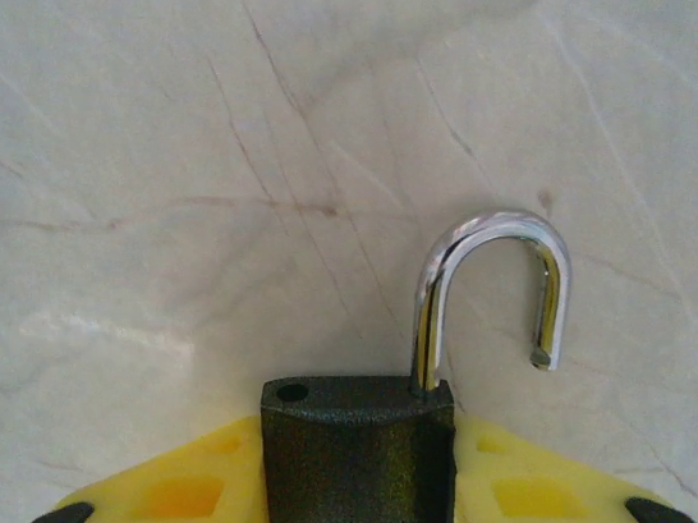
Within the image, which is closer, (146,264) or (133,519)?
(133,519)

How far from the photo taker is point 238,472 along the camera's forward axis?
71 millimetres

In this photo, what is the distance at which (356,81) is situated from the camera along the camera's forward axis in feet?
0.249

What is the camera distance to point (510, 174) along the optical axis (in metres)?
0.080

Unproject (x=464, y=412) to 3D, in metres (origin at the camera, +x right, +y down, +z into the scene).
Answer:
(0.022, 0.028, 0.094)

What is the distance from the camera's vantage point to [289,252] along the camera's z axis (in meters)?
0.084

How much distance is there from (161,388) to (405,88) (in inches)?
2.65

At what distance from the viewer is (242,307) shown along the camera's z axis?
8.7 cm

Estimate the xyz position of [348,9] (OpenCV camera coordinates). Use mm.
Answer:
(0, -37, 73)

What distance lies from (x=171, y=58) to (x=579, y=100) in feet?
0.205

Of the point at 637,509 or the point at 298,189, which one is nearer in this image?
the point at 637,509

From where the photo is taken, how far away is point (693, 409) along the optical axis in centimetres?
9.4

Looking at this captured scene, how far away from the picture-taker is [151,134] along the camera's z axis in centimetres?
7.8

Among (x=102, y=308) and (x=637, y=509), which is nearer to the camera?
(x=637, y=509)

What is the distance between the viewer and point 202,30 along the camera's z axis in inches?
2.90

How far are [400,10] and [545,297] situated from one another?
0.169 feet

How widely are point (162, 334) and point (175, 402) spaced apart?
0.014 m

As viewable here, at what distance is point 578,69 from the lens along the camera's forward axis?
7.5 cm

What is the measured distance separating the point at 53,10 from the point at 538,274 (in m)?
0.086

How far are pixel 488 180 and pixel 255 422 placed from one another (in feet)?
0.188

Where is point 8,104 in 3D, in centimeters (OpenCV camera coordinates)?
(-5.3, -2.4, 7.7)
